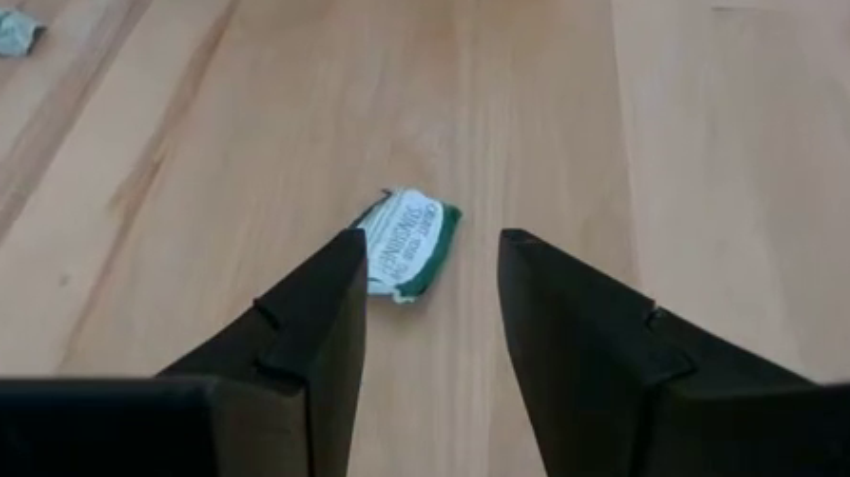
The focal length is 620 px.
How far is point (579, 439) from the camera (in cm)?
7.5
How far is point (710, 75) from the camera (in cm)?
27.2
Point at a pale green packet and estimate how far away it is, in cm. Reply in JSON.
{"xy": [407, 223], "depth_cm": 22.5}
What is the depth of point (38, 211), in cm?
24.4
